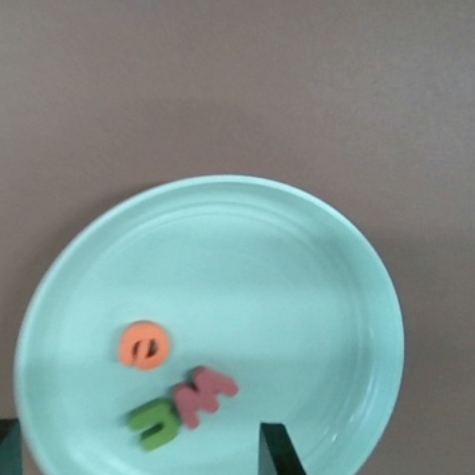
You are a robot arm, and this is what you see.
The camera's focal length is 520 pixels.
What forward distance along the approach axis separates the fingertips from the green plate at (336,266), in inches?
4.4
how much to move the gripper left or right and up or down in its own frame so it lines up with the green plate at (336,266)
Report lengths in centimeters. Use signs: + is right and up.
[+9.5, +4.1]
